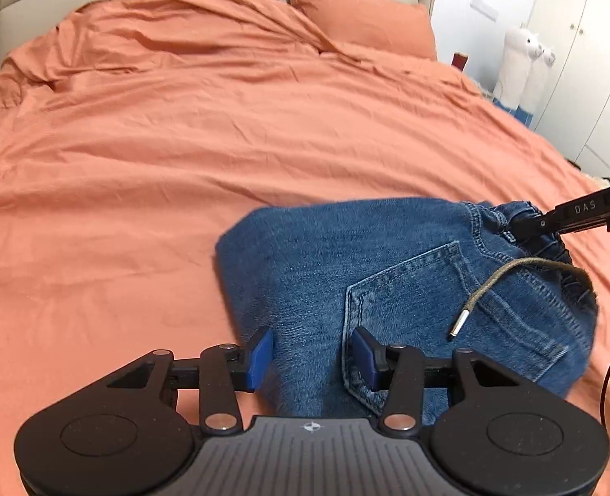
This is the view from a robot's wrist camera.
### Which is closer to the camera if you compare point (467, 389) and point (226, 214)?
point (467, 389)

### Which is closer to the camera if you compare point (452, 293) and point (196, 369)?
point (196, 369)

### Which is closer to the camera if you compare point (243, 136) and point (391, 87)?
point (243, 136)

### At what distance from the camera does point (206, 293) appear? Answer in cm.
20.7

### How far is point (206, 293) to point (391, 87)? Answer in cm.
63.7

